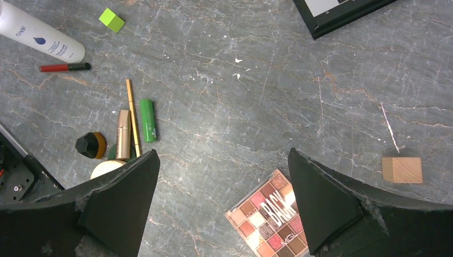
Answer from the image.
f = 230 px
If one person said the eyeshadow palette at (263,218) is left of the wooden cube at (401,168) and another said the wooden cube at (401,168) is left of the eyeshadow palette, which claim would be right, the first claim or the second claim?
the first claim

Sliding the white bottle at (22,28) toward the eyeshadow palette? Push it right or left, as the camera sees it?
right

To slip past the white bottle at (22,28) without contact, should the gripper travel along the right or left part of the frame?
right

A horizontal line sweeps up the photo from the bottom edge. Which of the white bottle at (22,28) or the wooden cube at (401,168) does it touch first?
the wooden cube

If I flick the wooden cube at (401,168) sideways toward whichever left-or-right border of the image is closest, does it go right or left?
right

